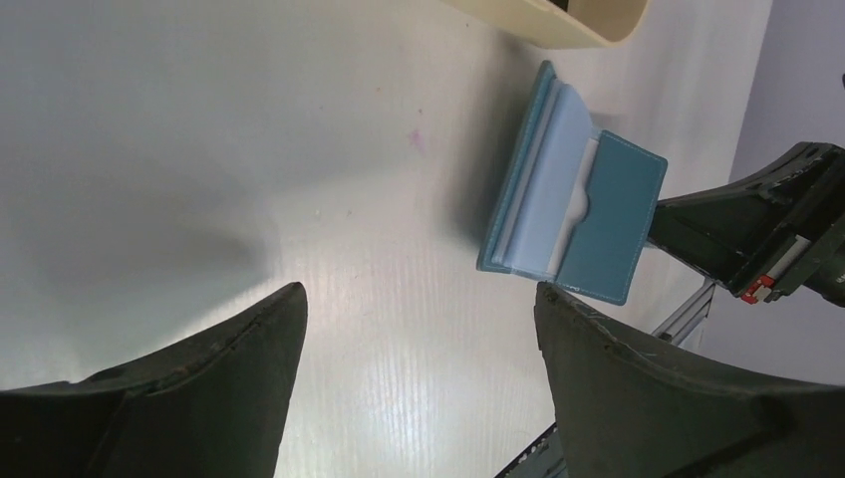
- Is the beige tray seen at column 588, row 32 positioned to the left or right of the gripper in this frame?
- Right
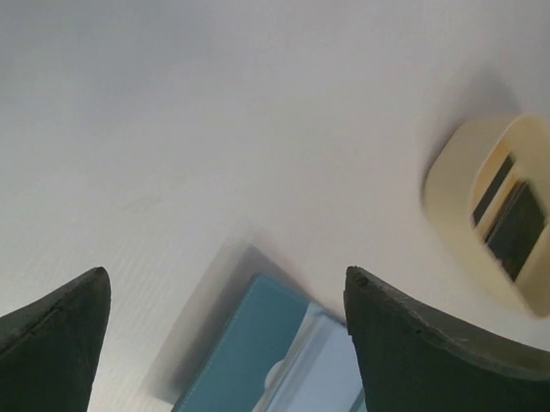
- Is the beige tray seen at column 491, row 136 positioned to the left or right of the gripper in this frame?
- Right
